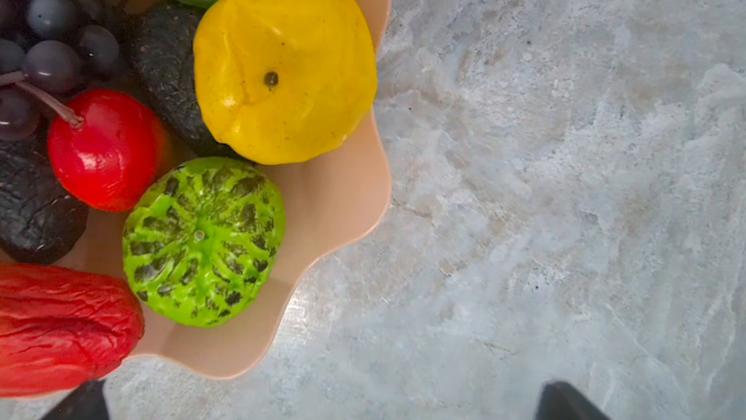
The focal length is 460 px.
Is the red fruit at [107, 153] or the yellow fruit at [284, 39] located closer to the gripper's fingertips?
the yellow fruit
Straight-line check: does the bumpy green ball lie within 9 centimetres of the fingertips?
no
